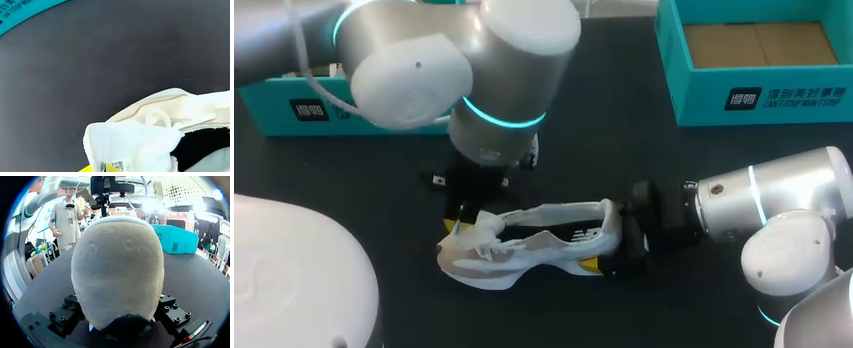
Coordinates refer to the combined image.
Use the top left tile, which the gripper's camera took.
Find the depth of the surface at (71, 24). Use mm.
252

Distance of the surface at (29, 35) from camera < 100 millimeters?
No.

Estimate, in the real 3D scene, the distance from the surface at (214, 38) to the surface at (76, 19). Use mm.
244

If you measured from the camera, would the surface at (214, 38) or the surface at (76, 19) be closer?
surface at (214, 38)

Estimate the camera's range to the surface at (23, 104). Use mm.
258

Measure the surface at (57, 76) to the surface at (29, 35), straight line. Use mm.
138

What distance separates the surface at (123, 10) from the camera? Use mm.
232

